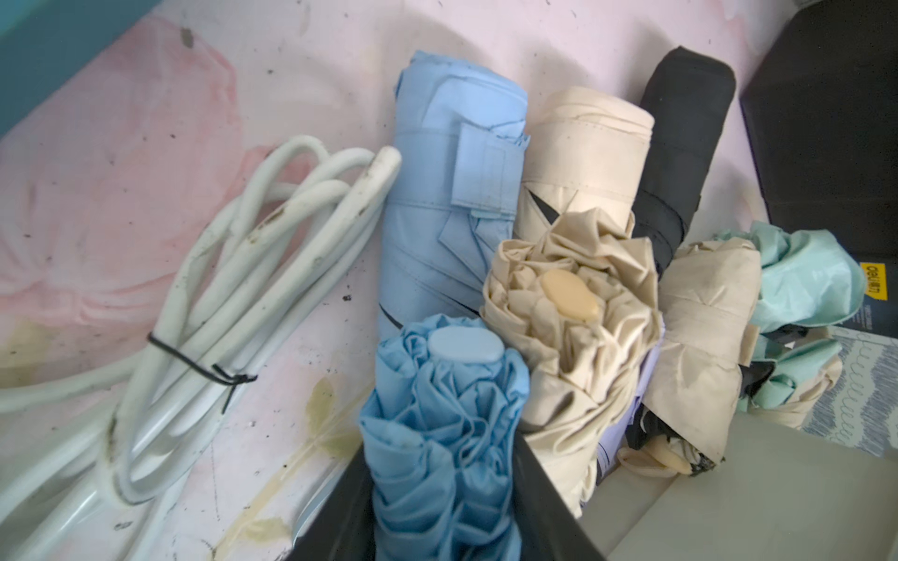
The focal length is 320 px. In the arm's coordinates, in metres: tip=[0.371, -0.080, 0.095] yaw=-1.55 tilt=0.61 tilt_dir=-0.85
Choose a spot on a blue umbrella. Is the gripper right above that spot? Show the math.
Blue umbrella: at (438, 427)
Spot straight below the gripper: (443, 451)
Gap right in the image ≈ -0.012 m
Gap up in the image ≈ 0.019 m
Image right, in the arm's axes = (cos(yaw), sin(yaw)) = (cos(-1.55), sin(-1.55)) = (0.021, -1.000)
Image up, in the arm's axes = (-sin(yaw), cos(yaw)) = (1.000, 0.021)
Move = gap right * image right + gap up * image up = -0.012 * (0.021, -1.000) + 0.019 * (1.000, 0.021) = (0.019, 0.012) m
Target = tip + move = (0.371, -0.080) + (0.019, 0.012) = (0.390, -0.068) m
Distance to move = sqrt(0.019^2 + 0.012^2) = 0.022 m
Lined up (within 0.02 m)? 0.022 >= 0.02, so no
